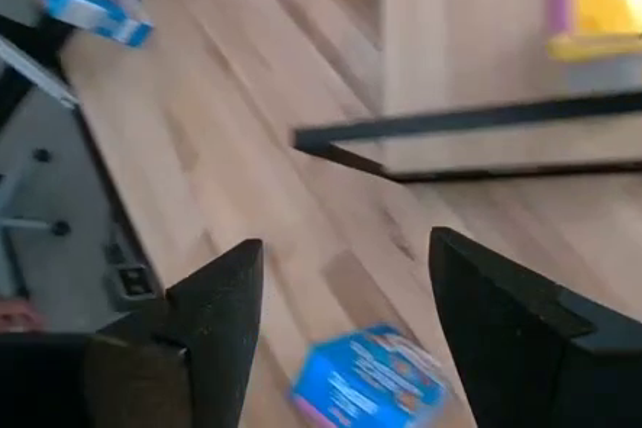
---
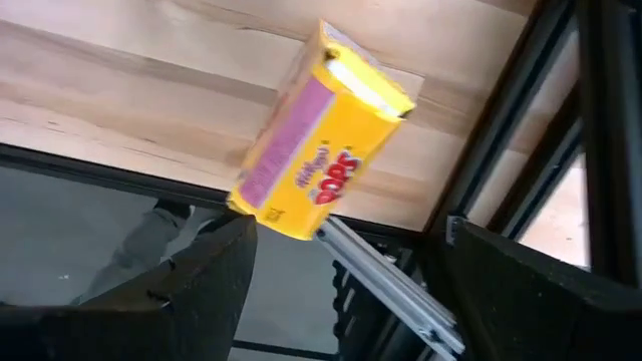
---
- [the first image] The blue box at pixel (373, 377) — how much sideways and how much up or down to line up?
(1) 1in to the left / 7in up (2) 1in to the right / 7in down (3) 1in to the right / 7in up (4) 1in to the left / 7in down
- 2
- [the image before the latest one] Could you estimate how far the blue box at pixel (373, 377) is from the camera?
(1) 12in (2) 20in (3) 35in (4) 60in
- 1
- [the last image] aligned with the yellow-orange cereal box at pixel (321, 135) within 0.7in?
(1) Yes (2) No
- 2
